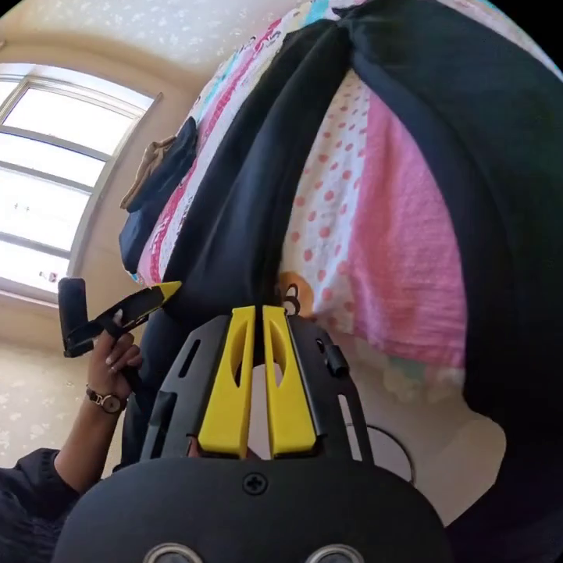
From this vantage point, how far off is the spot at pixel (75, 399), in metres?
The spot at pixel (75, 399) is at a depth of 0.714 m.
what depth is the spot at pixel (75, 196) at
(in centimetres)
In this image, the depth of the spot at pixel (75, 196) is roughly 124.4 cm.
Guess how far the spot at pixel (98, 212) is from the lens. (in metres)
The z-distance from the camera to the spot at pixel (98, 212) is 1.293 m.
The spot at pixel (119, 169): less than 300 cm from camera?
yes
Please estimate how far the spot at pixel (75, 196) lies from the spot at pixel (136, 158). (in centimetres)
The direct distance between the spot at pixel (75, 196) and the spot at pixel (136, 158) works out to 60.9 cm.
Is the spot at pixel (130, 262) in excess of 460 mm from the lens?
yes
